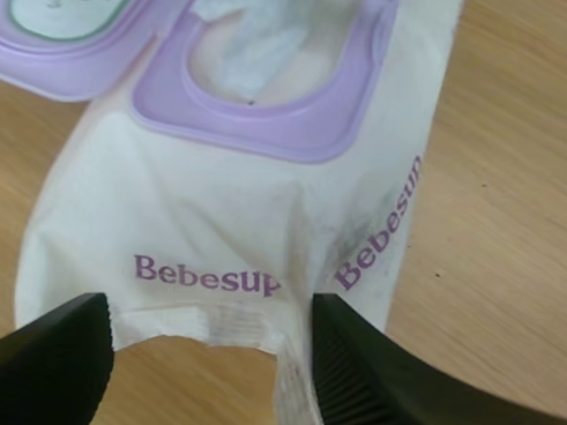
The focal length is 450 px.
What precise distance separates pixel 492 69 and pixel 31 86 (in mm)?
232

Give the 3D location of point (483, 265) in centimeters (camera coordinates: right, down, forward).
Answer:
(9.0, 2.4, 20.8)

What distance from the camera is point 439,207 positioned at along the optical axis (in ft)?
0.708

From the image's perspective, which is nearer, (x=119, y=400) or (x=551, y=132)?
(x=119, y=400)

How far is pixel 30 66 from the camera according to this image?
0.414 feet

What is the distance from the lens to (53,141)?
0.198 meters

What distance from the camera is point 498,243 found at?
0.213 m

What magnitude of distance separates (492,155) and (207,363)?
17.0 centimetres

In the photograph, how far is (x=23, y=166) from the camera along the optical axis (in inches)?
7.55

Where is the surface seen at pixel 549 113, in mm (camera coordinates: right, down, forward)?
(143, -53, 246)

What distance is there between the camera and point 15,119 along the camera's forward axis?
199 mm

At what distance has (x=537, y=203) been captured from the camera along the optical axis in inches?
8.82

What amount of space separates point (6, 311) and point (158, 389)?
0.221 feet

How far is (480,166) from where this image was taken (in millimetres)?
227

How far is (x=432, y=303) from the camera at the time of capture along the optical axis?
0.650ft

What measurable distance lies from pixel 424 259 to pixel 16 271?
173 millimetres

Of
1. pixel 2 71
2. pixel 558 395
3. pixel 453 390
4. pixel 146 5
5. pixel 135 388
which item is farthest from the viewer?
pixel 558 395

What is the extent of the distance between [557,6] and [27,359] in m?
0.330

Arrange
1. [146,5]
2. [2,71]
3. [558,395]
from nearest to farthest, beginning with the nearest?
[2,71] → [146,5] → [558,395]

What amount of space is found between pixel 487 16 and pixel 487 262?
0.153 metres

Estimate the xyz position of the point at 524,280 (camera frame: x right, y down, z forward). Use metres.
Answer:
(0.108, 0.030, 0.209)

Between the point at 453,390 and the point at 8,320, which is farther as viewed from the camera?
the point at 8,320
